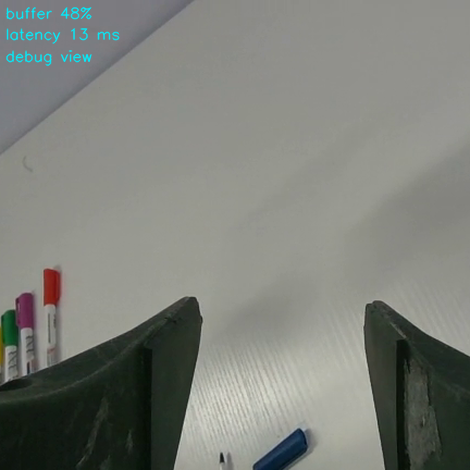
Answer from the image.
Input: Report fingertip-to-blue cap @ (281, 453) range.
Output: 171 millimetres.
